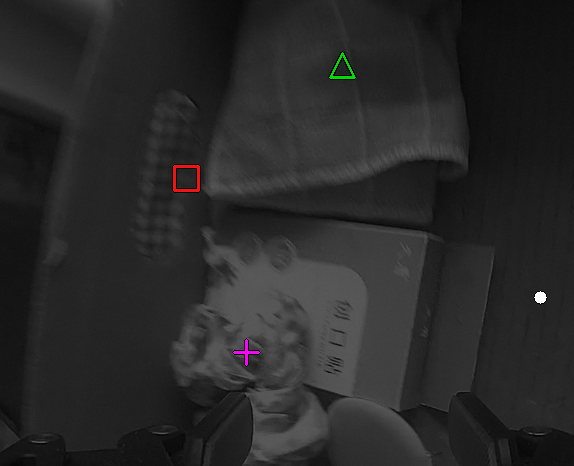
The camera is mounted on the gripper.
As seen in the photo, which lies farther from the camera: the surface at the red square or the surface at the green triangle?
the surface at the red square
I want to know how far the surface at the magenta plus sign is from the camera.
approximately 8.3 inches
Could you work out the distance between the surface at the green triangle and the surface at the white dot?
approximately 4.7 inches
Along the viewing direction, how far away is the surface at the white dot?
approximately 7.7 inches
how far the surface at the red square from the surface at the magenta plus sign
approximately 3.6 inches
